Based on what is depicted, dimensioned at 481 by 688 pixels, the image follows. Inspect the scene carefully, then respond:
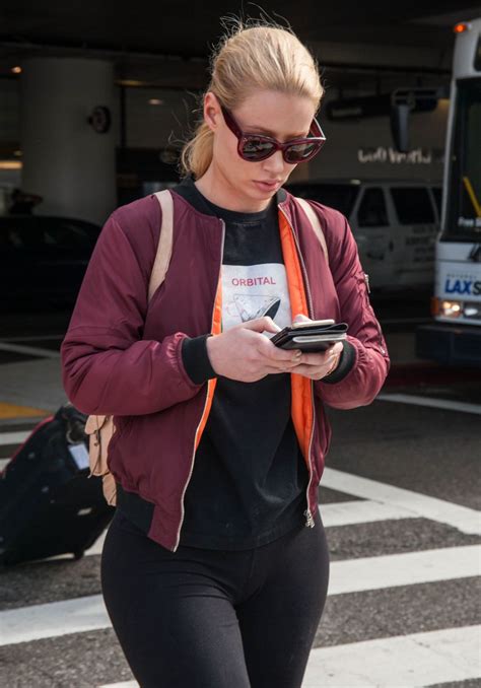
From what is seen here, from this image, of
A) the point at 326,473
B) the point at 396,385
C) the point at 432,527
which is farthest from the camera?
the point at 396,385

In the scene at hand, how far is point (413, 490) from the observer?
24.7ft

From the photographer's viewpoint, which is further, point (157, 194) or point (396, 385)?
point (396, 385)

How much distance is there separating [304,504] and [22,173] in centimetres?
2419

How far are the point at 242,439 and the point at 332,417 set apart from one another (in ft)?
26.0

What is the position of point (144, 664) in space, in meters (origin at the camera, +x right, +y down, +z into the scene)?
(-0.18, 0.62, 2.37)

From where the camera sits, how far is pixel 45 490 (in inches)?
216

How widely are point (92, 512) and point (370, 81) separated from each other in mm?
26514

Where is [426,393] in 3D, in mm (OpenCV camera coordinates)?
(1800, 476, 11922)

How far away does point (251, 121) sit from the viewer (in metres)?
2.41

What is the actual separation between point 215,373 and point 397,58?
2570 centimetres

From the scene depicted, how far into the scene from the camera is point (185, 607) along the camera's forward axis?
7.71 ft

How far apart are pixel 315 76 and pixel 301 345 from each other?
1.93 feet

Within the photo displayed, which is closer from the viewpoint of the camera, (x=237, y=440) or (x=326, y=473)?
(x=237, y=440)

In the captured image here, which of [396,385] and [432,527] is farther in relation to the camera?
[396,385]

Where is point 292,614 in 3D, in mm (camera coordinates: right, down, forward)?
(107, 556, 2533)

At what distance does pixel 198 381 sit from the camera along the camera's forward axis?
230 centimetres

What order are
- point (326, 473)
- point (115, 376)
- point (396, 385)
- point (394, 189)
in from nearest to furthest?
point (115, 376), point (326, 473), point (396, 385), point (394, 189)

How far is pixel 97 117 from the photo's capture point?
83.9 feet

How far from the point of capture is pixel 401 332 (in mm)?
17203

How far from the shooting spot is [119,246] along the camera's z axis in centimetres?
240

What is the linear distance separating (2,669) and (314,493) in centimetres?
248

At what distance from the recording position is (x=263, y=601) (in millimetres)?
2527
